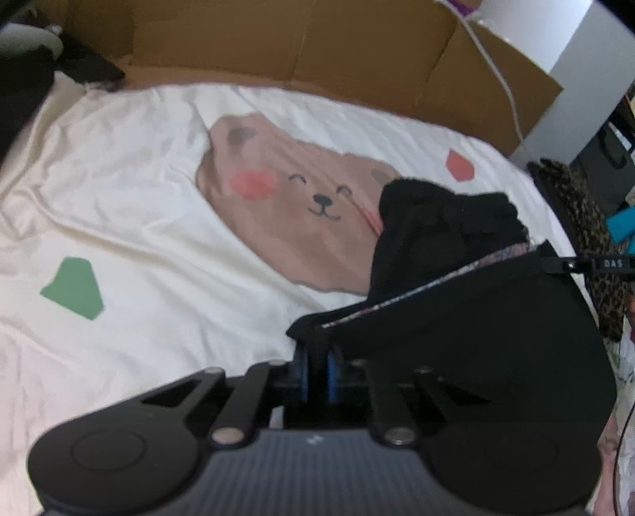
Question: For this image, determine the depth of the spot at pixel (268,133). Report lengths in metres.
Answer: It's 0.268 m away.

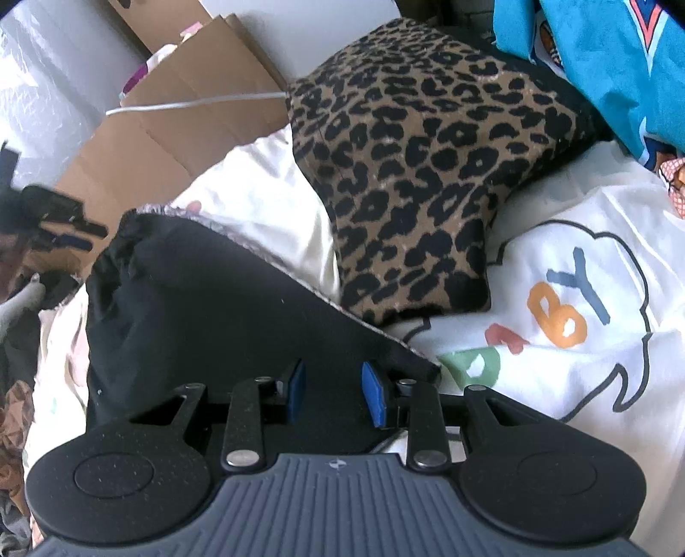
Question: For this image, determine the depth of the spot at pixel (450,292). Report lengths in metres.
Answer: It's 0.168 m away.

